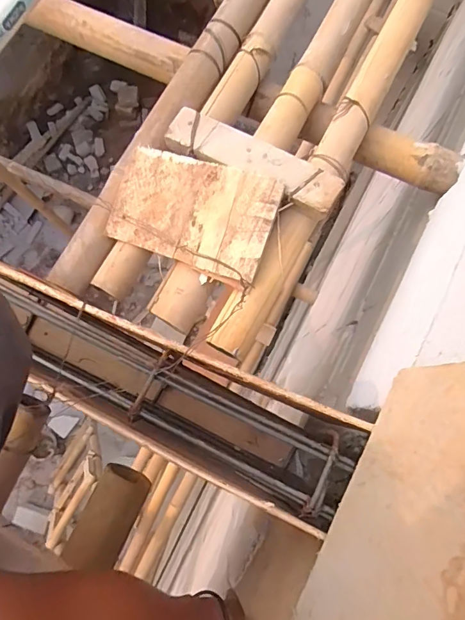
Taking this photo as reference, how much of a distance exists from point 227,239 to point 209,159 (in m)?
0.12

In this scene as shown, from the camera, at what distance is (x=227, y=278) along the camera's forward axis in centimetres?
57.2

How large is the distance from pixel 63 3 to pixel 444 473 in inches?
39.91

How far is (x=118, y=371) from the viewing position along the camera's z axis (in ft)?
2.25

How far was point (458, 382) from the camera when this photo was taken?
0.32 metres

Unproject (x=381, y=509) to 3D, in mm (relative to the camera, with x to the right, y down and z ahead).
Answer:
(118, 158, 333)

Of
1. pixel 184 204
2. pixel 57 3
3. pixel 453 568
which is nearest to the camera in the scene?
pixel 453 568

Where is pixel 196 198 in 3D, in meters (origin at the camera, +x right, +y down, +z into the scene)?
(-0.050, -0.155, 0.586)

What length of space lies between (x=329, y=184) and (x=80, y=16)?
61.2 centimetres

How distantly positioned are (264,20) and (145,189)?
1.190 feet

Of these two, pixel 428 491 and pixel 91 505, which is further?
pixel 91 505

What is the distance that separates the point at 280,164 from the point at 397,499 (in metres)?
0.43

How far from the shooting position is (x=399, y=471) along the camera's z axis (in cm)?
33.5

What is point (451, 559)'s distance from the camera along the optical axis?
23.3 centimetres

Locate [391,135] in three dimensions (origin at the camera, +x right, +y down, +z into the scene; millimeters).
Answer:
(251, -277, 665)

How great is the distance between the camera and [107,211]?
0.60 metres

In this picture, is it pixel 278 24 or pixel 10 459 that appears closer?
pixel 10 459

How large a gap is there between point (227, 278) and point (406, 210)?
0.59m

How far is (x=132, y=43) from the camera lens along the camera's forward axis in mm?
737

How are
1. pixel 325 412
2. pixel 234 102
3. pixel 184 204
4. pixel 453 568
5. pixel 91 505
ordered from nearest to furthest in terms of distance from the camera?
1. pixel 453 568
2. pixel 325 412
3. pixel 91 505
4. pixel 184 204
5. pixel 234 102

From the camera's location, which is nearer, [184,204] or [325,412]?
[325,412]

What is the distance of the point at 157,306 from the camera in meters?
0.59

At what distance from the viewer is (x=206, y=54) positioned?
65.6 cm
